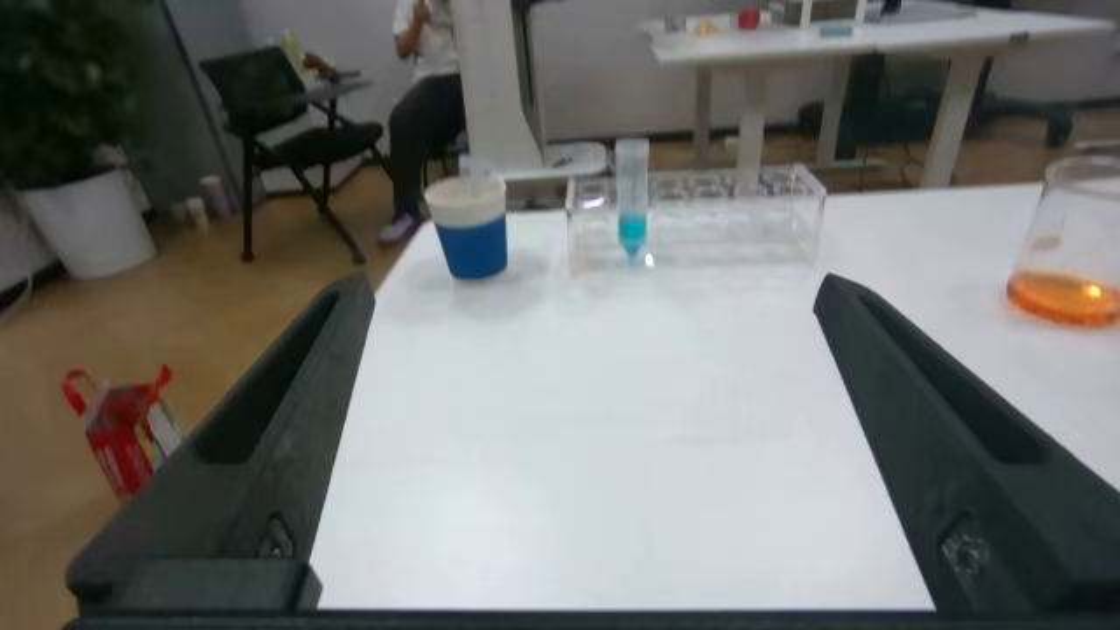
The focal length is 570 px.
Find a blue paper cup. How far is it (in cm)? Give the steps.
Location: (464, 198)
Edge pixels: (465, 178), (468, 278)
Size in the image = √((468 - 465)² + (278 - 178)²) = 100 px
True size ≈ 9.7 cm
Depth = focal length × true size / size in the image = 570 × 9.7 / 100 = 55.3 cm
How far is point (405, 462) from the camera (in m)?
0.372
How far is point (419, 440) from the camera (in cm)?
38.9
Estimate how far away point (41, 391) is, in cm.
175.3
